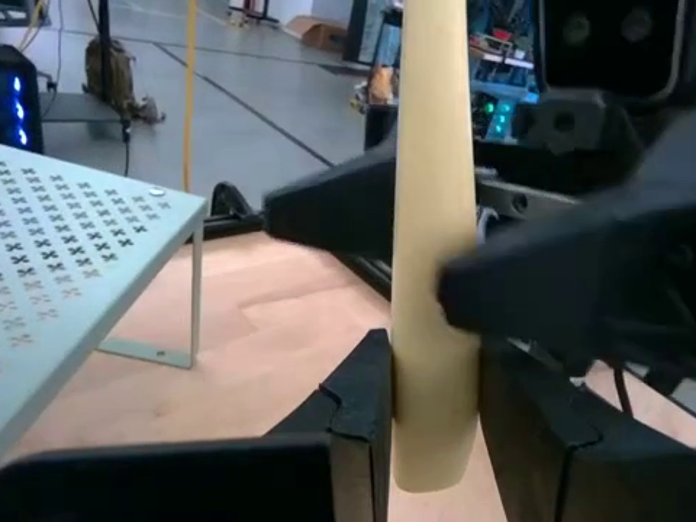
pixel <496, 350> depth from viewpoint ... 9.1 centimeters.
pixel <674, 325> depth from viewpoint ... 9.9 centimeters.
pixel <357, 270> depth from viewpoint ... 57.3 centimeters.
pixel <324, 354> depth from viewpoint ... 44.3 centimeters.
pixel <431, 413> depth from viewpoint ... 9.1 centimeters.
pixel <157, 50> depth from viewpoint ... 463.3 centimeters.
